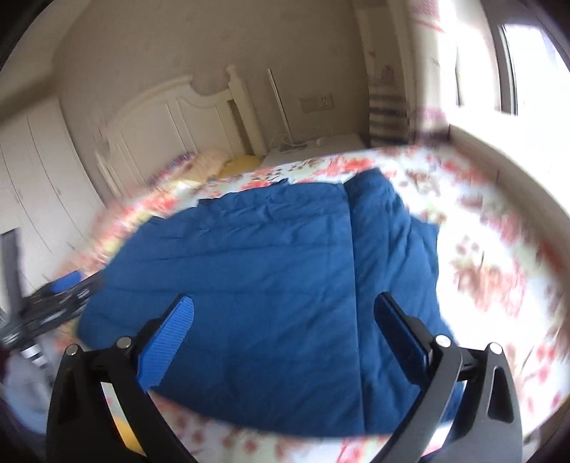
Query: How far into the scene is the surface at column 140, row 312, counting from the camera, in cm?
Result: 21.7 centimetres
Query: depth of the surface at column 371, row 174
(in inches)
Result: 11.0 inches
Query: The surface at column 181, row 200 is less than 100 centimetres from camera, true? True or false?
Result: True
